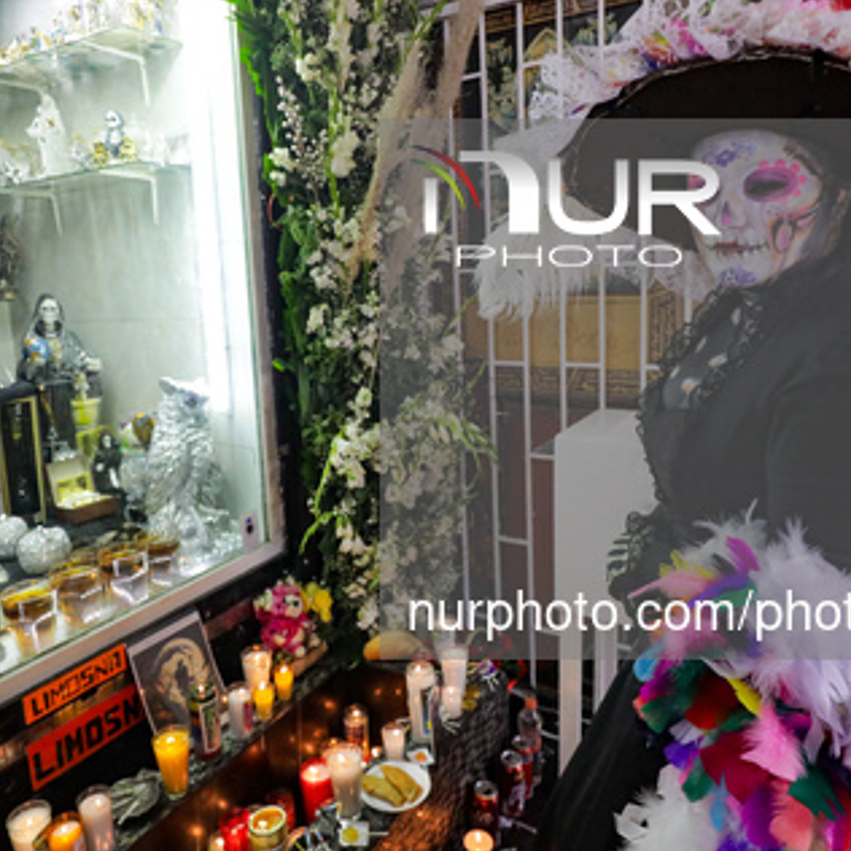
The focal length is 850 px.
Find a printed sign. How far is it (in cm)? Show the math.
Pixel: (82, 736)
Edges: (28, 774), (135, 698)
Size in the image = √((135 − 28)² + (774 − 698)²) = 131 px
Actual size ≈ 13.9 cm
Depth = focal length × actual size ÷ size in the image = 850 × 13.9 ÷ 131 = 90.2 cm
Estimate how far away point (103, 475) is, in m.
1.042
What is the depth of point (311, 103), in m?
1.079
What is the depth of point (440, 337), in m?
1.178
